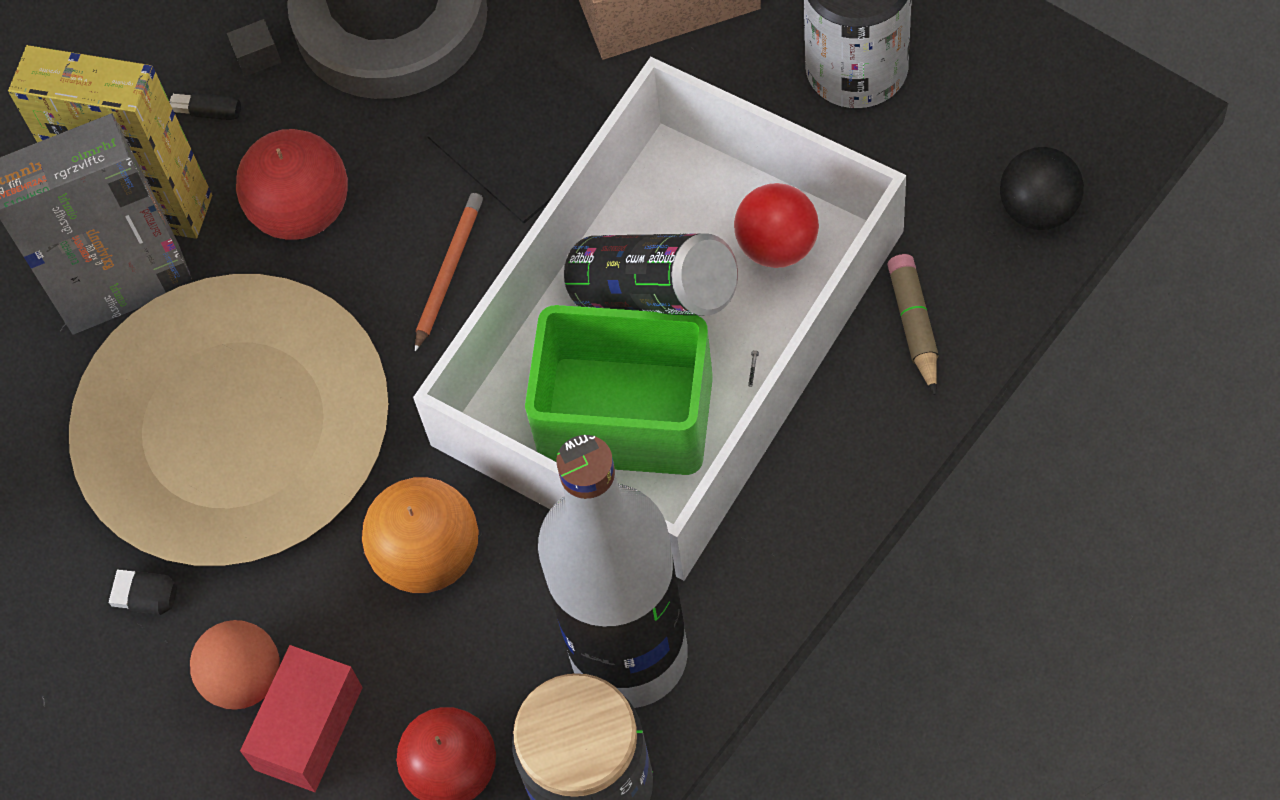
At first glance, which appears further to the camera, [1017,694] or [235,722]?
[1017,694]

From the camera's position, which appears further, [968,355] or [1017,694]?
[1017,694]

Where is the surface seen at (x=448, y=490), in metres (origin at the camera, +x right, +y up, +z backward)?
(-0.124, -0.058, -1.536)

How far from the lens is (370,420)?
1609 millimetres

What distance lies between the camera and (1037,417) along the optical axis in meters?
2.273

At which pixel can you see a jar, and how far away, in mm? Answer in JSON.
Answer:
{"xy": [581, 742], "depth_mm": 1399}

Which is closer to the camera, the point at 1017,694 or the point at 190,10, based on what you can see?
the point at 190,10

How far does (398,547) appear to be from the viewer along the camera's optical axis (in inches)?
59.59

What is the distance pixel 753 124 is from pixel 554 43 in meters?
0.196

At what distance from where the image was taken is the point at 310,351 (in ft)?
5.394

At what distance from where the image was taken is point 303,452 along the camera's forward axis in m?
1.615

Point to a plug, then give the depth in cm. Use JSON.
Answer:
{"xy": [143, 592], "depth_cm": 156.4}

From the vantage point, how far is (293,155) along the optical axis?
164.0 cm

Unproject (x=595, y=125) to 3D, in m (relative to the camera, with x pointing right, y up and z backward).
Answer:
(-0.032, 0.197, -1.712)

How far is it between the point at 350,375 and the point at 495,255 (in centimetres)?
13.7

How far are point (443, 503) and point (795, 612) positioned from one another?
23.8 centimetres

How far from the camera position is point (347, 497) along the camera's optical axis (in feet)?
5.193

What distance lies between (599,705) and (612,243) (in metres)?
0.338

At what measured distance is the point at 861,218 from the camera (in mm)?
1662
